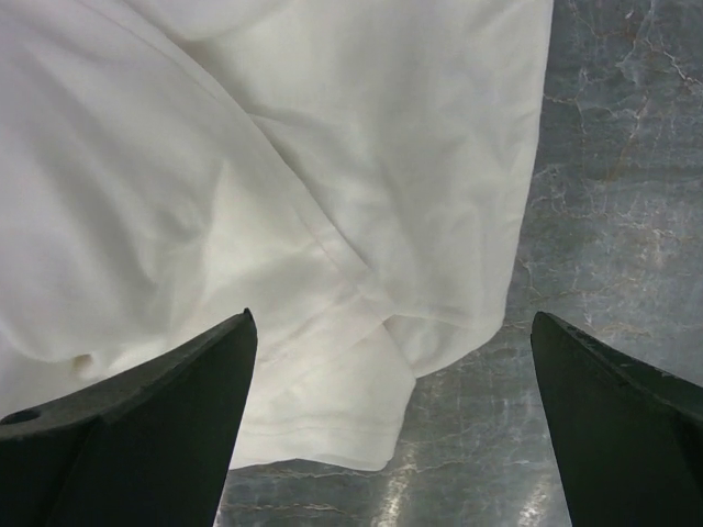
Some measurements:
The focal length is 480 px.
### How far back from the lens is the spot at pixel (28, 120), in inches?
Its depth is about 5.3 inches.

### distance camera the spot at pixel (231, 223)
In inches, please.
Around 7.7 inches.

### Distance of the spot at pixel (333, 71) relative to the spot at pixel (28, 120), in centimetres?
My estimate is 10.9 centimetres.

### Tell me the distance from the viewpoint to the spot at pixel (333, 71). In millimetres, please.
199 millimetres or so.

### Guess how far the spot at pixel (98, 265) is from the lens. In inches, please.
It's roughly 5.8 inches from the lens.

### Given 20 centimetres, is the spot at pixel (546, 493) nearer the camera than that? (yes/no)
no

